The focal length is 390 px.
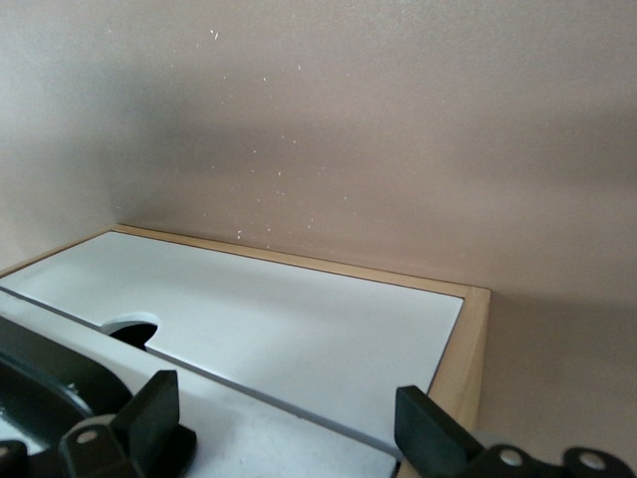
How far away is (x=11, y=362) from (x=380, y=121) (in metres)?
0.21

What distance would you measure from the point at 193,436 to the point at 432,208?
0.15m

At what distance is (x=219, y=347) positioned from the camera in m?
0.19

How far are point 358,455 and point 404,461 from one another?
1.6cm

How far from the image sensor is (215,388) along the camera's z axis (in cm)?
16.8

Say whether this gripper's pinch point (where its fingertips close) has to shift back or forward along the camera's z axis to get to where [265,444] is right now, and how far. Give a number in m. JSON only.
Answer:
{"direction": "back", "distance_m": 0.022}

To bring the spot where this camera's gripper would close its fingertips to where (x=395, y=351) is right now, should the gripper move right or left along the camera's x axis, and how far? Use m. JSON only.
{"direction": "right", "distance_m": 0.045}

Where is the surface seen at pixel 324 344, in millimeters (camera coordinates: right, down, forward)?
(2, 50, 186)

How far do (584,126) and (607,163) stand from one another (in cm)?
1.8

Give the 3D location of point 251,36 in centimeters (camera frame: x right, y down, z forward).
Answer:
(-3.8, -11.2, 21.0)

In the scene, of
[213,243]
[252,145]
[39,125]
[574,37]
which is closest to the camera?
[574,37]

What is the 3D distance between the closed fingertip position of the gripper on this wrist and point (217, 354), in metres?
0.05

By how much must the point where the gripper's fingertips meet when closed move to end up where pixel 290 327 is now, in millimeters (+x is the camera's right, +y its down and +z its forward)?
(-5, -15, 37)

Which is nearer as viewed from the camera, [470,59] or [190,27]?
[470,59]

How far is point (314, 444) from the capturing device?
0.14 m

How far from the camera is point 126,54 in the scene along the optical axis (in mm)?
265

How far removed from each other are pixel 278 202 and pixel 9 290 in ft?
0.64

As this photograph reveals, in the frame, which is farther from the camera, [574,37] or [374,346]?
[374,346]

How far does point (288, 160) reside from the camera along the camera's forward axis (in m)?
0.23

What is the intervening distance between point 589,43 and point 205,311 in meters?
0.22

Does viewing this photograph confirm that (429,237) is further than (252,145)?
No

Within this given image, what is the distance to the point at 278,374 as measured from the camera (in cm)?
17.2

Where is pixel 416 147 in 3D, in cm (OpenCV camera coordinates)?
(4.8, -4.6, 19.2)

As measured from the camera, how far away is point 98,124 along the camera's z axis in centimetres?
31.6

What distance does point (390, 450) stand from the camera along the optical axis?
0.14m

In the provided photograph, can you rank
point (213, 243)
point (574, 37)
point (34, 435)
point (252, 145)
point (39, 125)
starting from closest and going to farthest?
point (574, 37), point (34, 435), point (252, 145), point (213, 243), point (39, 125)

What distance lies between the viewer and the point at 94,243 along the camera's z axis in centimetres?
32.6
